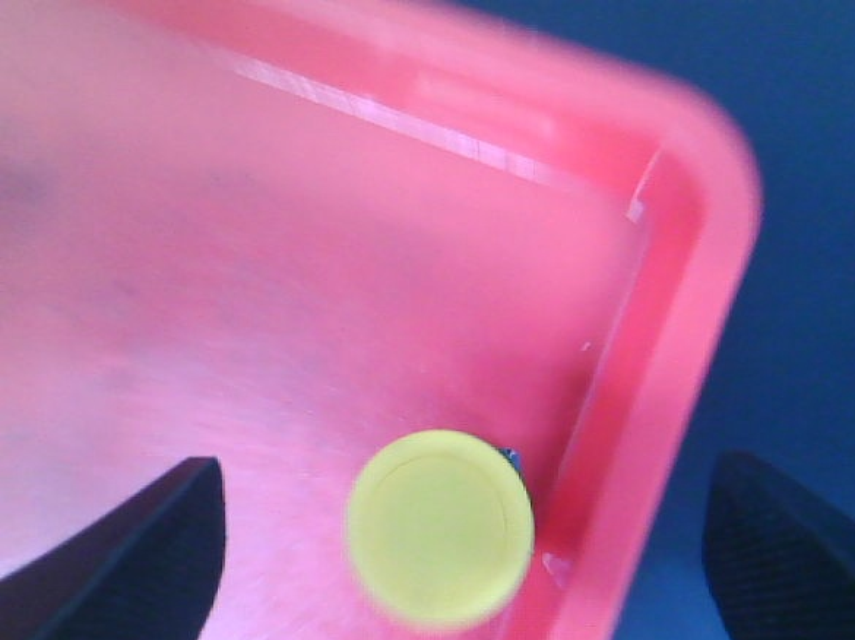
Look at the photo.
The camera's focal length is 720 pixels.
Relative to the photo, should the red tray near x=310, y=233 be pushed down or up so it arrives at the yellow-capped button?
down

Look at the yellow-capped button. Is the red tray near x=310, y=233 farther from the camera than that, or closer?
farther

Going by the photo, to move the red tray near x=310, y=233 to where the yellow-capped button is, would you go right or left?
right

